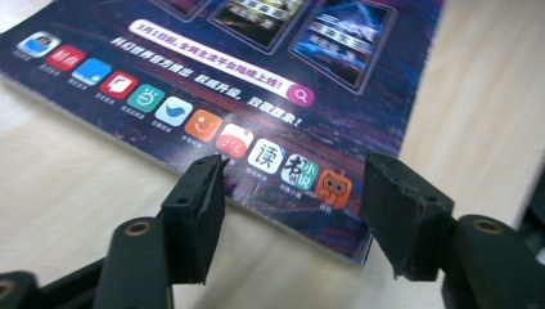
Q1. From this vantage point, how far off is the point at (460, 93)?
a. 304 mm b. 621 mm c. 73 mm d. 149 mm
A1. d

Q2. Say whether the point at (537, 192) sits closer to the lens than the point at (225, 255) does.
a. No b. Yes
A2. a

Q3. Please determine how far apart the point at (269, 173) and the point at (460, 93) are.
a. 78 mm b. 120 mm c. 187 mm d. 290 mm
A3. b

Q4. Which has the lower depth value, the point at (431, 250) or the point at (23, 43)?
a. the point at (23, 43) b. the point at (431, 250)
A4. b

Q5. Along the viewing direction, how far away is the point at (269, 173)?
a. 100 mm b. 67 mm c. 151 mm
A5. a

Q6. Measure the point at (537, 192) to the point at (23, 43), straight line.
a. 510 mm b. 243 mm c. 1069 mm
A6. b

